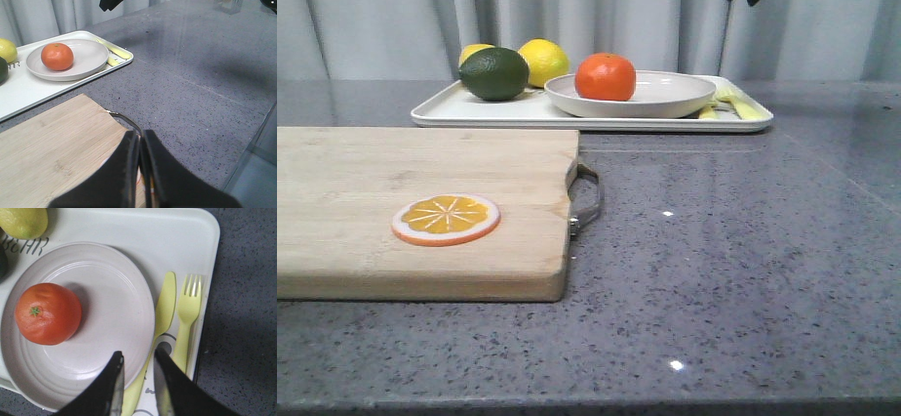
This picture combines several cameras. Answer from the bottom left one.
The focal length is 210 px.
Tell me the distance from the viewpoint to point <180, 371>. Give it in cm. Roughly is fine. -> Roughly 9 cm
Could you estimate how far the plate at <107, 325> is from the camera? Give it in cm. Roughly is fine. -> Roughly 26 cm
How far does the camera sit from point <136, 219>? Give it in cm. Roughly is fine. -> Roughly 28 cm
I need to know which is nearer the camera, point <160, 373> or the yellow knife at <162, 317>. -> Point <160, 373>
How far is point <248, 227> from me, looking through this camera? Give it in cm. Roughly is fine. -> Roughly 25 cm
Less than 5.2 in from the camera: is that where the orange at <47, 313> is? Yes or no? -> No
